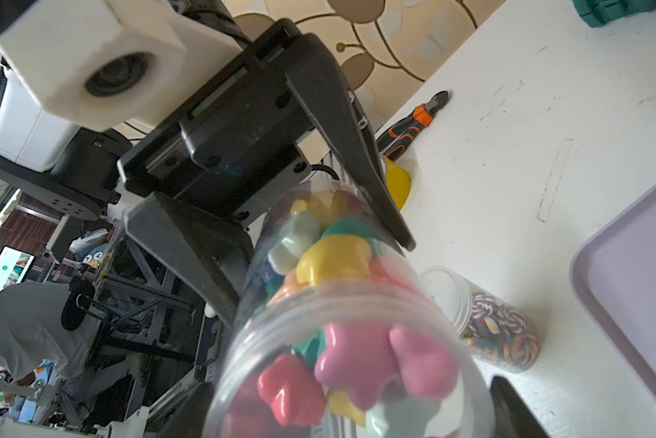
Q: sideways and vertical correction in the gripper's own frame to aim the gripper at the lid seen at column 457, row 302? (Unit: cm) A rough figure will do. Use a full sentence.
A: It's 9 cm to the right and 12 cm down in the gripper's frame.
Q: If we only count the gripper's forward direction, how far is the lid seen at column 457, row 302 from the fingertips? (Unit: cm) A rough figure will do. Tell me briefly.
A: 16 cm ahead.
